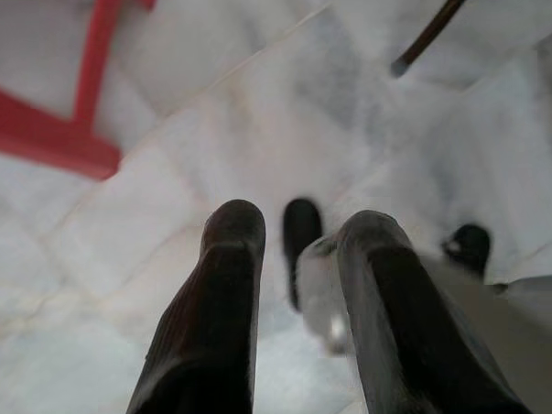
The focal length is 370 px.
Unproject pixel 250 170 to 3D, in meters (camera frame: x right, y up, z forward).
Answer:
(-0.043, 0.061, 0.637)

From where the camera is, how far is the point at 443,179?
25.03 inches

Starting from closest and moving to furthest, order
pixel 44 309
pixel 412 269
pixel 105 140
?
1. pixel 412 269
2. pixel 105 140
3. pixel 44 309

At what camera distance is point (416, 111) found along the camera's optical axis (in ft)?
2.06

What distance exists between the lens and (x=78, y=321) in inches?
25.79

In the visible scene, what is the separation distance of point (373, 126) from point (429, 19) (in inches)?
7.72

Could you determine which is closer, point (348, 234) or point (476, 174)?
point (348, 234)

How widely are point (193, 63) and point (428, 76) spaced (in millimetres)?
394

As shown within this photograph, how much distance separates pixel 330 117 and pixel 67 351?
0.62 meters

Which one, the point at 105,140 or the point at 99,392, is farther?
the point at 99,392

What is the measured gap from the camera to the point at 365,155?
0.63 metres

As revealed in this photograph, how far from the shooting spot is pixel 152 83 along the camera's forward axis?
2.059 ft

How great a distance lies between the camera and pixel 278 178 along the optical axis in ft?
2.10

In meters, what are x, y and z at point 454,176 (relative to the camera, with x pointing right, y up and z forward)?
(0.307, 0.052, 0.635)

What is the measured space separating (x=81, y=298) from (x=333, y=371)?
462 mm

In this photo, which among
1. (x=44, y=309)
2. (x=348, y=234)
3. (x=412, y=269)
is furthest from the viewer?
(x=44, y=309)

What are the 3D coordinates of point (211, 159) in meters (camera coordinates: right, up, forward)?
(-0.108, 0.079, 0.636)

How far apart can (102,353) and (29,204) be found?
0.29 m

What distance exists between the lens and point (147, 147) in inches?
24.99

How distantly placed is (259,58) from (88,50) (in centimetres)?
25.9

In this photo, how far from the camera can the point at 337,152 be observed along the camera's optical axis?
0.64 metres

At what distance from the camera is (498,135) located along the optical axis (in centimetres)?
63.0
